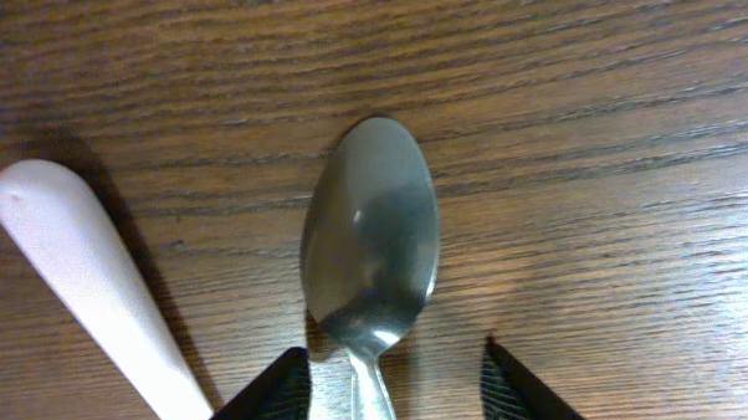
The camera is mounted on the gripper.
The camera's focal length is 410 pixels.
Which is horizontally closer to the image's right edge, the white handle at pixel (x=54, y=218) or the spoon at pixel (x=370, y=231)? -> the spoon
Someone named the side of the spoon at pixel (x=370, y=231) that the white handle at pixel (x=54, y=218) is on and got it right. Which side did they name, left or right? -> left
